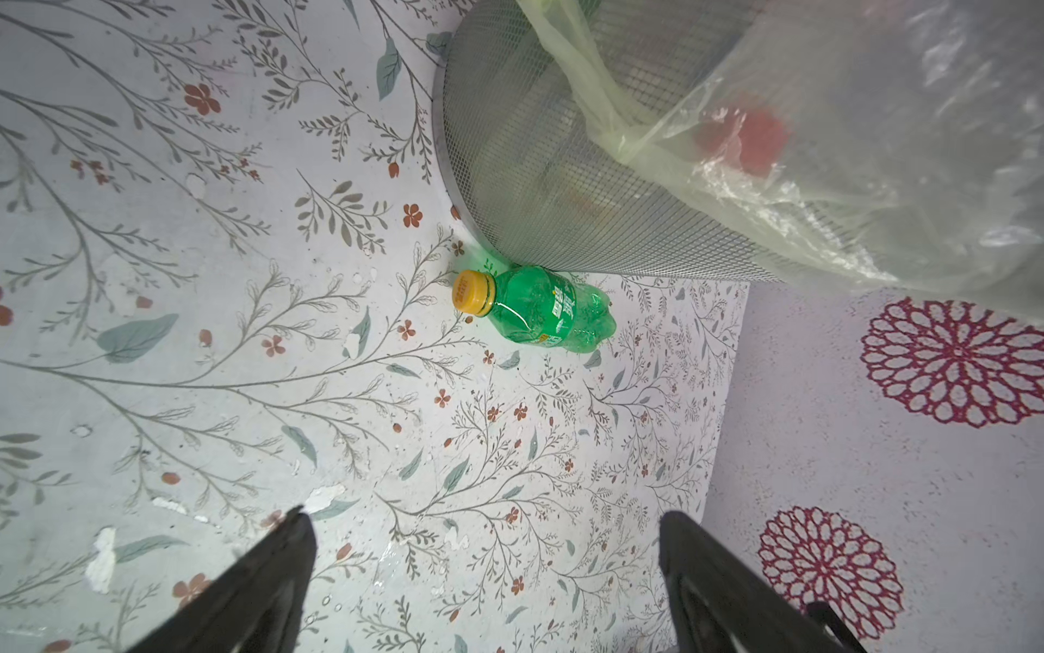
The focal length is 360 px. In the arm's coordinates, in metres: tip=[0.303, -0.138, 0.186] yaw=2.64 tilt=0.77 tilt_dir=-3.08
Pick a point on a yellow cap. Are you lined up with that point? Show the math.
Yellow cap: pixel (473, 287)
Going straight down, the gripper lands at: (318, 386)
Error right in the image ≈ 0.094 m
Error up in the image ≈ 0.060 m
Image right, in the arm's axes = (cos(yaw), sin(yaw)) = (cos(2.64), sin(2.64)) = (-0.877, 0.481)
Image up, in the arm's axes = (-sin(yaw), cos(yaw)) = (-0.481, -0.877)
Move = error right * image right + error up * image up = 0.094 * (-0.877, 0.481) + 0.060 * (-0.481, -0.877) = (-0.111, -0.007) m
Target = tip + move = (0.303, -0.138) + (-0.111, -0.007) = (0.192, -0.145) m
Length of the move = sqrt((-0.111)^2 + (-0.007)^2) = 0.111 m
Lined up (within 0.02 m)? 0.111 >= 0.02, so no
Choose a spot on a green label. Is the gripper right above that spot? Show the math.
Green label: pixel (560, 320)
Going straight down, the gripper lands at: (318, 386)
Error right in the image ≈ 0.165 m
Error up in the image ≈ 0.034 m
Image right, in the arm's axes = (cos(yaw), sin(yaw)) = (cos(2.64), sin(2.64)) = (-0.877, 0.481)
Image up, in the arm's axes = (-sin(yaw), cos(yaw)) = (-0.481, -0.877)
Move = error right * image right + error up * image up = 0.165 * (-0.877, 0.481) + 0.034 * (-0.481, -0.877) = (-0.161, 0.050) m
Target = tip + move = (0.303, -0.138) + (-0.161, 0.050) = (0.142, -0.088) m
Length of the move = sqrt((-0.161)^2 + 0.050^2) = 0.169 m
Lined up (within 0.02 m)? 0.169 >= 0.02, so no
